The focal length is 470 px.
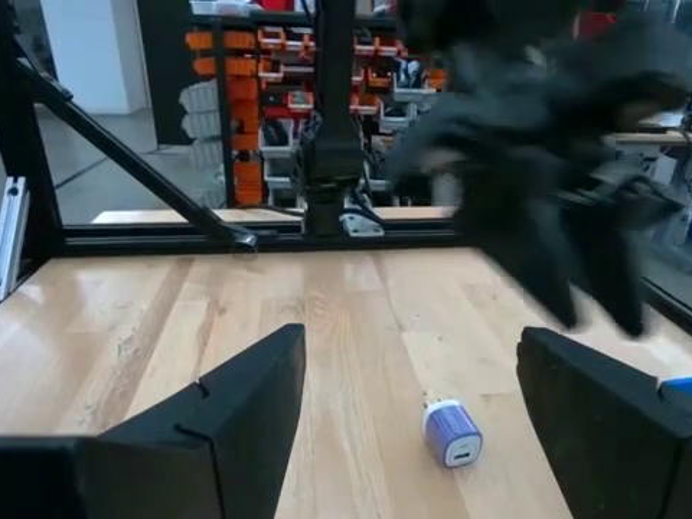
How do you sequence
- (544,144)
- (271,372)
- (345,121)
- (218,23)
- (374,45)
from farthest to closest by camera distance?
(218,23)
(374,45)
(345,121)
(544,144)
(271,372)

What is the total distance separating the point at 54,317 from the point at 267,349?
1.619 ft

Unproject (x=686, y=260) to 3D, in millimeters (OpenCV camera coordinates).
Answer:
(2006, 4, 2640)

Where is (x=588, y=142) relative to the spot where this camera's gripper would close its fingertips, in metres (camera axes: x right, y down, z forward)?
(0.116, -0.082, 0.137)

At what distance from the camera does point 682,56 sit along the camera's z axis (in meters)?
0.208

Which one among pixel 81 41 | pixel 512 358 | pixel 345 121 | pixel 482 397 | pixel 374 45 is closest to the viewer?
pixel 482 397

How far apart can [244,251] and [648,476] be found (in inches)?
23.79

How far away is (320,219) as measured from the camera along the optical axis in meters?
0.649

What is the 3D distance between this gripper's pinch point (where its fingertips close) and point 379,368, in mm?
321

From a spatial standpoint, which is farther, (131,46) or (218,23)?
(131,46)

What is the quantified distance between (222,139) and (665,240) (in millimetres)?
2739

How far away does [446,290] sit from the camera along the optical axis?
0.555 m

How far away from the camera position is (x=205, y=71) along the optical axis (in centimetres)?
241.2

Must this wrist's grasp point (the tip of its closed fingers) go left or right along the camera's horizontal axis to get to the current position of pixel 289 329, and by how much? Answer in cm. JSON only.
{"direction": "left", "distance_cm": 2.7}

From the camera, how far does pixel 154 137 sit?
447.7cm

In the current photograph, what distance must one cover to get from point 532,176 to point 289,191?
2142 millimetres

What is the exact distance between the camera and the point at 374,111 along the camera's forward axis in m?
2.145

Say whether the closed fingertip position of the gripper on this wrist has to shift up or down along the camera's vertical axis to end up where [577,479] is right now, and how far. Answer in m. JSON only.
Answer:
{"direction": "down", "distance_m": 0.019}

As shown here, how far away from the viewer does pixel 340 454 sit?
0.330m

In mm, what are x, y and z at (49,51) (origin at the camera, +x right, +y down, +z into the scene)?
(-2837, -1997, 4550)

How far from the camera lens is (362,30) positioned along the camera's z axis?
2068 millimetres

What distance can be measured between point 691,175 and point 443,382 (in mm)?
2959

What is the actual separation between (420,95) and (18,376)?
6.693 feet

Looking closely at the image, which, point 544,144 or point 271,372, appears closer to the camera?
point 271,372

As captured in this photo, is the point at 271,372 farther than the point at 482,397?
No

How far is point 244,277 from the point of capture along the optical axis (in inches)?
22.84

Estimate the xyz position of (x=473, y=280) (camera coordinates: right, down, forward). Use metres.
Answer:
(0.161, 0.026, 0.580)
